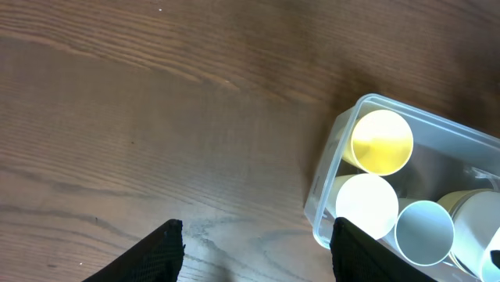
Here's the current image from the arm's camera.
### What about the white cup seen at x=420, y=235, within 140 millimeters of the jaw tips? (Y/N)
N

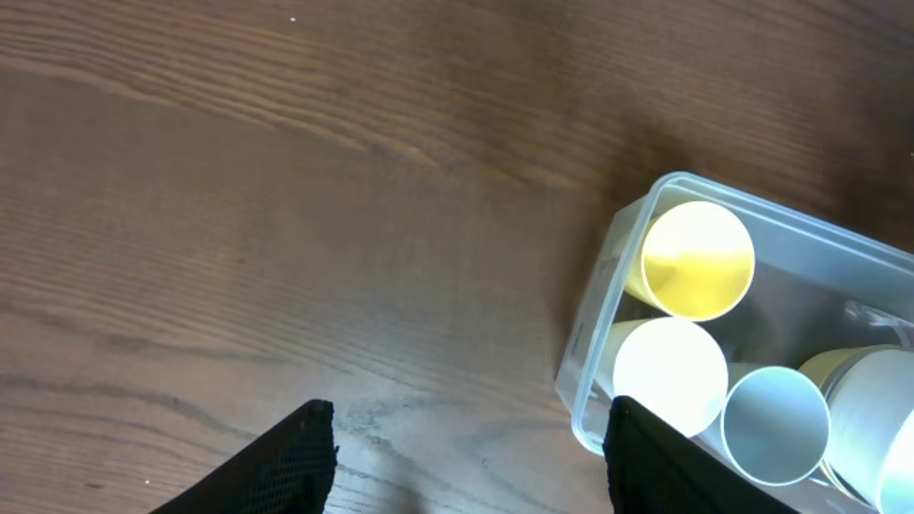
### What about the yellow cup seen at x=693, y=270, within 200 millimeters of the jaw tips? (Y/N)
N

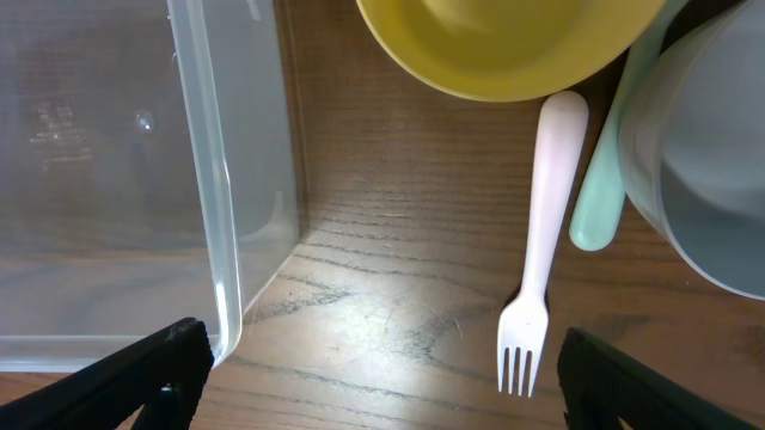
### What about the yellow bowl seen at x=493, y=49, within 80 millimeters of the jaw tips? (Y/N)
N

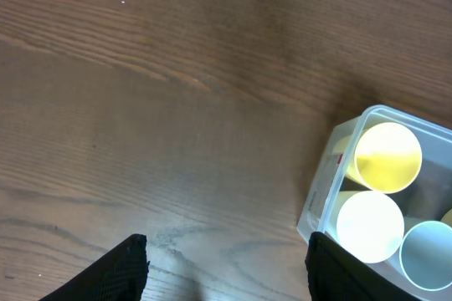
### What about the yellow cup seen at x=383, y=167, within 200 millimeters of the jaw tips? (Y/N)
N

